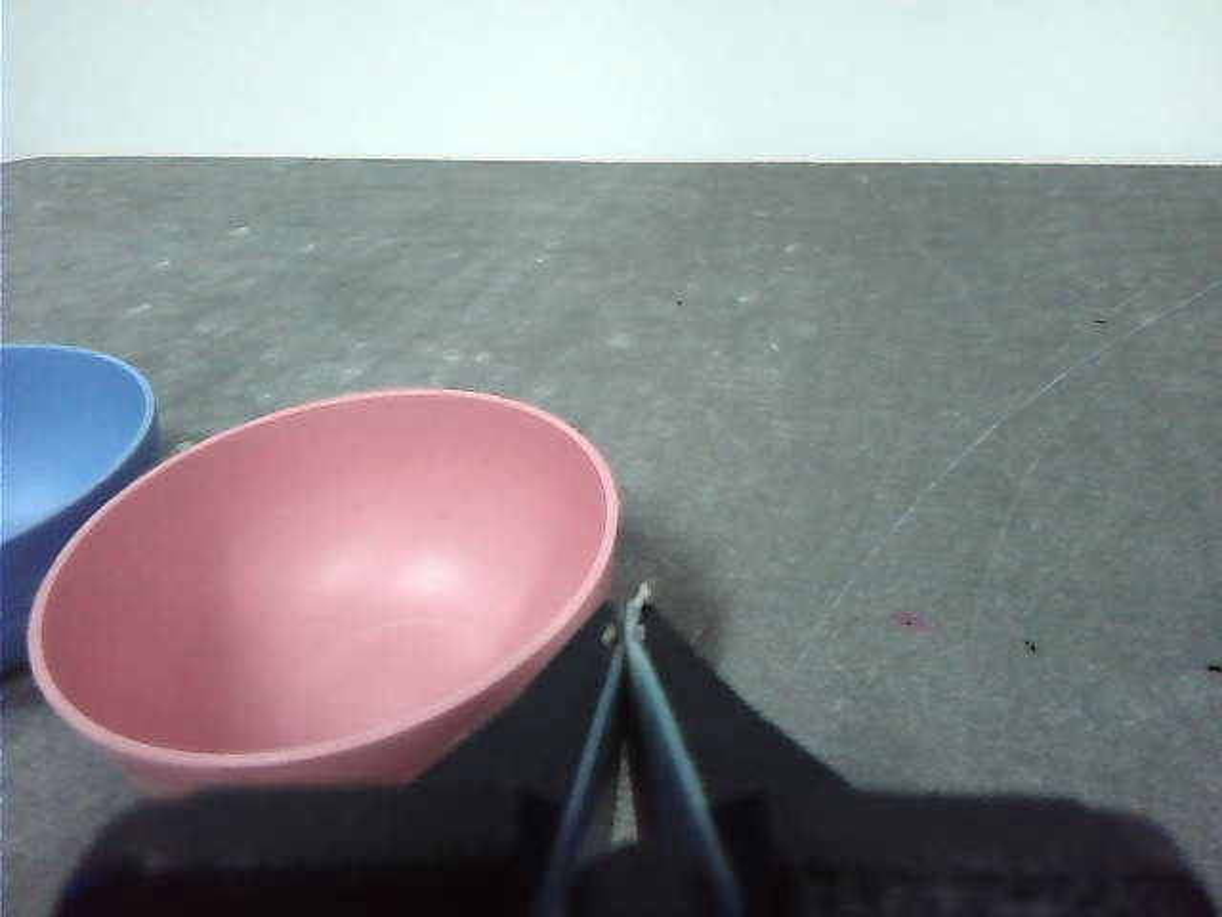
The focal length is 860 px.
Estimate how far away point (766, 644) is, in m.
0.286
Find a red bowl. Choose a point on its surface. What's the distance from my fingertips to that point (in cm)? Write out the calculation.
Where the fingertips would meet: pixel (625, 621), depth ≈ 13.4 cm
Red bowl: pixel (333, 575), depth ≈ 29.5 cm
Ahead = object depth - fingertip depth = 29.5 - 13.4 = 16.1 cm
Right of the fingertips ≈ -10.0 cm
Down from the fingertips ≈ 1.5 cm
Distance = sqrt(ahead^2 + right^2 + down^2) = sqrt(16.1^2 + (-10.0)^2 + 1.5^2) = 19.0 cm
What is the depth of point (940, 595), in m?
0.299
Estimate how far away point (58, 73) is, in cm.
86.1
